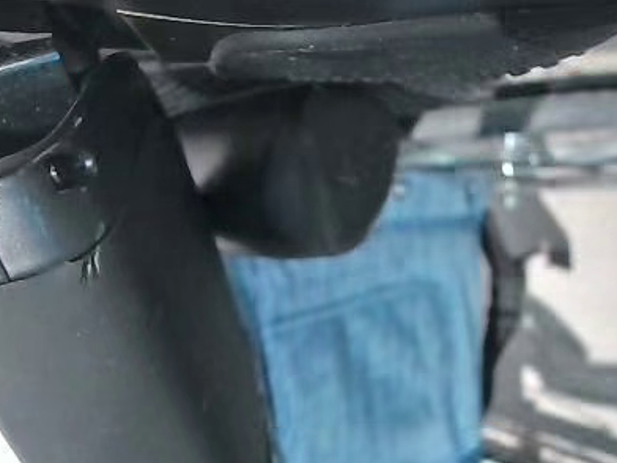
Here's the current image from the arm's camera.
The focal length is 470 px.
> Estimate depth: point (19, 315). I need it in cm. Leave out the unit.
5.8
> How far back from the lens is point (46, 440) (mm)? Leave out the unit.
71
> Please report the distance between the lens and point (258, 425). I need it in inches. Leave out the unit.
3.6
